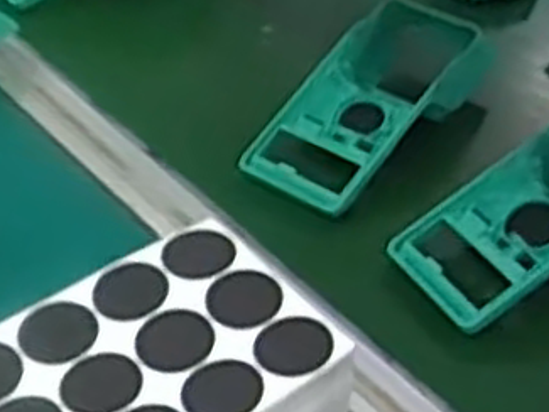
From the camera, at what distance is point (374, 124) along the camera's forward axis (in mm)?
726

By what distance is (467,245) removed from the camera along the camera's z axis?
0.636m

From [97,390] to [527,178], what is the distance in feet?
0.999

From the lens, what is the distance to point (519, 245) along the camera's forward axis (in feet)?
2.063

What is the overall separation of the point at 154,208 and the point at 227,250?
0.169 m

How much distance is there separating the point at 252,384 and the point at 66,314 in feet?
0.320

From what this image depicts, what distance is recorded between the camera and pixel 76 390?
0.485 m

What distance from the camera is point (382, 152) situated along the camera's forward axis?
695 mm

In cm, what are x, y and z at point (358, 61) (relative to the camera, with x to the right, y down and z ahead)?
(5.9, -10.1, 77.5)

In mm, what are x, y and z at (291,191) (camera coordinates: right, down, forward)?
(11, -9, 698)

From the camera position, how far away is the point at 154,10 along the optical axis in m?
0.923

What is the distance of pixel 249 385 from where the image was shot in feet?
1.565

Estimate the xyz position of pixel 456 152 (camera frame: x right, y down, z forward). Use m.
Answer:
(0.121, -0.035, 0.734)

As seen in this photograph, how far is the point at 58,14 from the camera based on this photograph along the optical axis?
89.5 centimetres

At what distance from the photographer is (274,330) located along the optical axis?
49.9 centimetres
